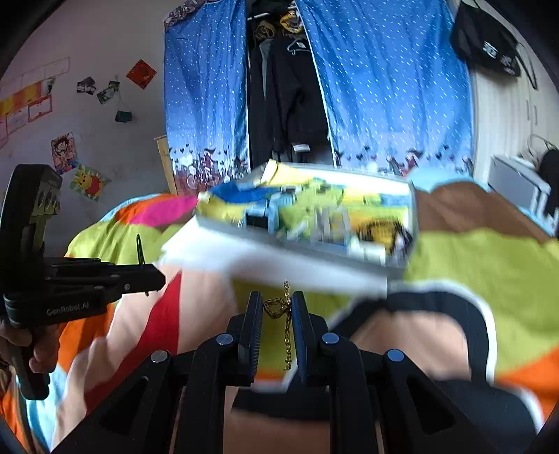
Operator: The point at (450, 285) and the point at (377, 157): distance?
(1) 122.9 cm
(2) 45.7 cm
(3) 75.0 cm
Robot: 3
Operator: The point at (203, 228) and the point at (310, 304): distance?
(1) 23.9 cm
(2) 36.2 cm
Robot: 1
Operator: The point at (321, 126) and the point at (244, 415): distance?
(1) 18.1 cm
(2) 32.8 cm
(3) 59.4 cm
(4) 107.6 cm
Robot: 4
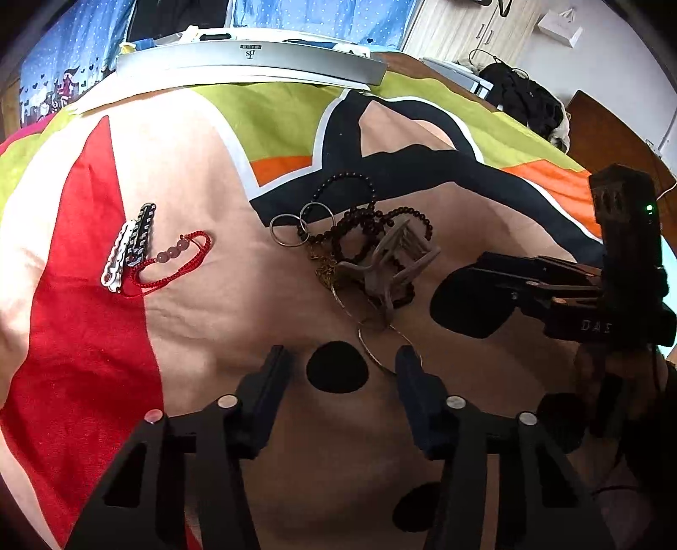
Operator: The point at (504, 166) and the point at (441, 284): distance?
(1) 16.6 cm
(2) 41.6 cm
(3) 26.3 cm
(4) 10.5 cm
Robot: 3
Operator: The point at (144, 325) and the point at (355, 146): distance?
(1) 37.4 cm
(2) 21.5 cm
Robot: 2
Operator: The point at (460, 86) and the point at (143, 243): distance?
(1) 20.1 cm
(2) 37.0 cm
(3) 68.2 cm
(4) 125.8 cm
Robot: 3
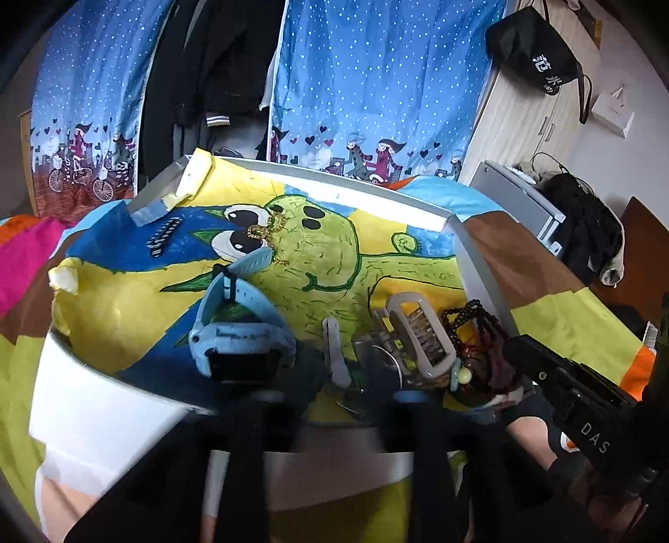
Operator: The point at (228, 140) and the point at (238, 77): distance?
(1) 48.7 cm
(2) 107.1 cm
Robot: 1
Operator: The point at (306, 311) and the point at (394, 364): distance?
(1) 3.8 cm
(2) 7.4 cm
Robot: 2
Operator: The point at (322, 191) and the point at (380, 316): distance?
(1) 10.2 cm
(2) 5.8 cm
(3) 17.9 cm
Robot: 3
